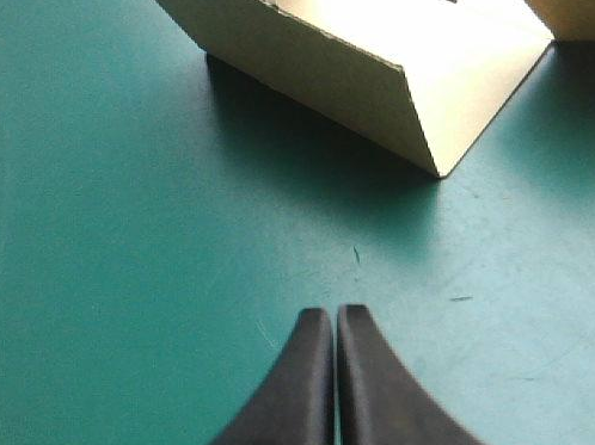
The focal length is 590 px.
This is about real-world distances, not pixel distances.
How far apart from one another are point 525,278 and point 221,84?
0.657 ft

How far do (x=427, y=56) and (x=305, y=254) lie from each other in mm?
129

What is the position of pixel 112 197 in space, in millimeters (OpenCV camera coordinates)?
(-100, -14, 326)

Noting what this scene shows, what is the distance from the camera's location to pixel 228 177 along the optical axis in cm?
31.3

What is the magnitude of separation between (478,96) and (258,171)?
119 mm

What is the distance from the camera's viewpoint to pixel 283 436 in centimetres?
7.4

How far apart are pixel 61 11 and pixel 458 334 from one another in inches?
13.43

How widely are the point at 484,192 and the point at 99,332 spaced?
0.633 feet

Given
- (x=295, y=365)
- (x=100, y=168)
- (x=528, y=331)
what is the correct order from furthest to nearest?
(x=100, y=168), (x=528, y=331), (x=295, y=365)

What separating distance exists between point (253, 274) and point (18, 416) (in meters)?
0.12

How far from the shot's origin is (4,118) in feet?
1.23

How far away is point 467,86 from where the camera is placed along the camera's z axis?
29.9cm

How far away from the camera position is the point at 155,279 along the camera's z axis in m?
0.29

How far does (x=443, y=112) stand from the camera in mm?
295

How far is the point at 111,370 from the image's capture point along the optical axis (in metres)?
0.28

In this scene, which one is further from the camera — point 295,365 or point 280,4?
point 280,4

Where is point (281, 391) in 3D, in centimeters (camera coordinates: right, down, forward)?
(-0.2, 2.4, 8.6)

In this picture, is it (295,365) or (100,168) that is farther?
(100,168)

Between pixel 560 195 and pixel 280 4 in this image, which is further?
pixel 280 4

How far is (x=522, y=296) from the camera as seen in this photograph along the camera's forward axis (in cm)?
24.7

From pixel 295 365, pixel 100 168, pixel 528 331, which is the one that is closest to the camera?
pixel 295 365

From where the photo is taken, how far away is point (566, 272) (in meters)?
0.25

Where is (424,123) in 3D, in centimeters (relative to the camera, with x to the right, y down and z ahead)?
(6.5, -5.0, 29.5)
